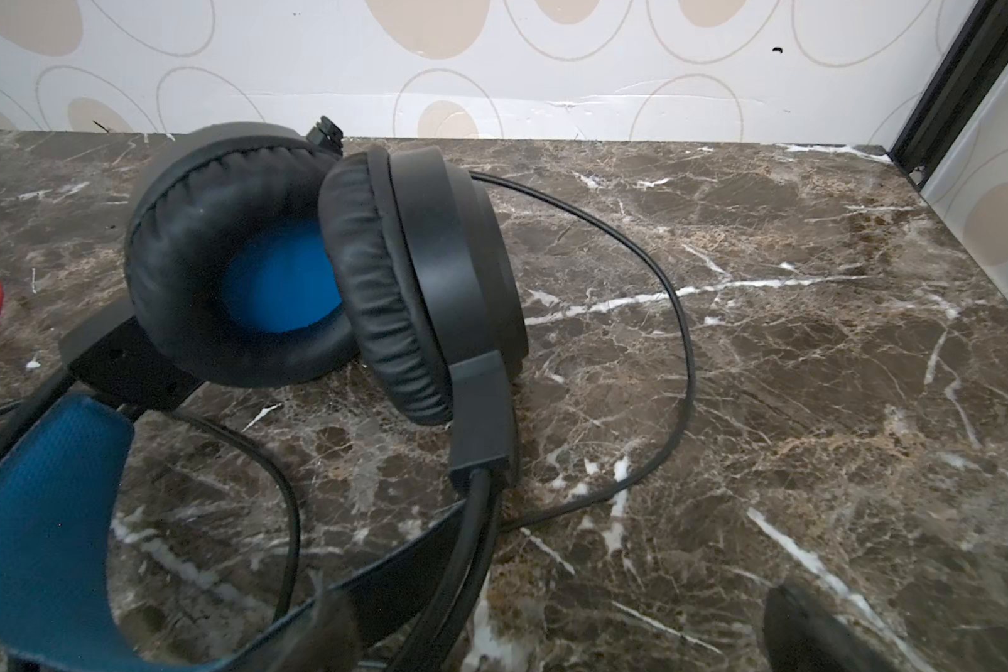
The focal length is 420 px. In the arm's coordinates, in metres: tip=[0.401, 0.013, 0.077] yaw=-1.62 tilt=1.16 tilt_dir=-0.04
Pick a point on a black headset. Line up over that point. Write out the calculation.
Black headset: at (373, 232)
Going straight down, the gripper lands at: (560, 655)
Error right in the picture ≈ -0.055 m
Error up in the picture ≈ 0.088 m
Picture right, in the arm's axes = (cos(yaw), sin(yaw)) = (cos(-1.62), sin(-1.62)) = (-0.049, -0.999)
Picture up, in the arm's axes = (-sin(yaw), cos(yaw)) = (0.999, -0.049)
Move = error right × picture right + error up × picture up = -0.055 × (-0.049, -0.999) + 0.088 × (0.999, -0.049) = (0.091, 0.051) m
Target = tip + move = (0.401, 0.013) + (0.091, 0.051) = (0.492, 0.064) m
Length of the move = √(0.091² + 0.051²) = 0.104 m
Already lined up (within 0.02 m)? 0.104 ≥ 0.02, so no
